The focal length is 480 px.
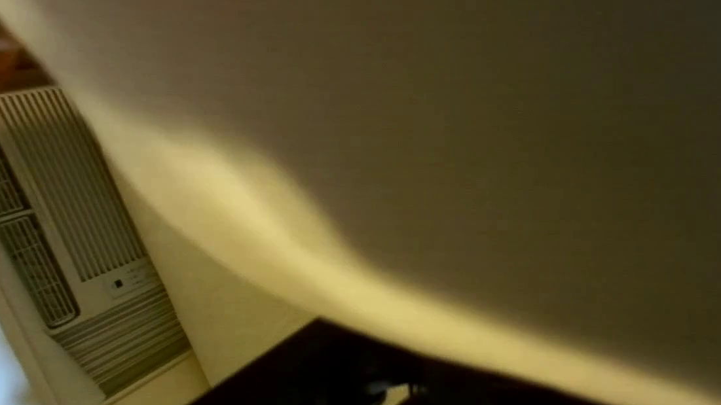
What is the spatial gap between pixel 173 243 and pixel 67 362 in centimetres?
32.1

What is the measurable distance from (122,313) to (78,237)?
0.178m

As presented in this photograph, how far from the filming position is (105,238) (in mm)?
991

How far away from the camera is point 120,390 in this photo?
96.9cm

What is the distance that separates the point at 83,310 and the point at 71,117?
15.26 inches

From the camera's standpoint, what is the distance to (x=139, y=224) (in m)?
0.934

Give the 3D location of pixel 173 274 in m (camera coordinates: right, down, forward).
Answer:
(-0.358, 0.139, 0.921)

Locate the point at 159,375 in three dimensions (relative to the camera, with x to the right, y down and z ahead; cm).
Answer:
(-43.3, 37.3, 102.7)

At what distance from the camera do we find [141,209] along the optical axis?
3.020 feet

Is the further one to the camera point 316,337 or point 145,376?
point 145,376

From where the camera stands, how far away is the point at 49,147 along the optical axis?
3.125ft

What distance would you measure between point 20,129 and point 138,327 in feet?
1.478

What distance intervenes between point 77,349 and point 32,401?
109mm

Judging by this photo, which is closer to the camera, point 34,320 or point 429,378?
point 429,378

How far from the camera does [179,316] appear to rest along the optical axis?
972 mm

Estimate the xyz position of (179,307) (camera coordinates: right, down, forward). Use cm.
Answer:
(-36.2, 21.0, 95.7)

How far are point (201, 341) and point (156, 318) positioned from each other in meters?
0.159

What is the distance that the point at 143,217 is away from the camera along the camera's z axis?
0.916 m

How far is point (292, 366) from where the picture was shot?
9.9cm

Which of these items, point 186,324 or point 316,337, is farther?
point 186,324

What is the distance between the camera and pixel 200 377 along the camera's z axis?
42.82 inches
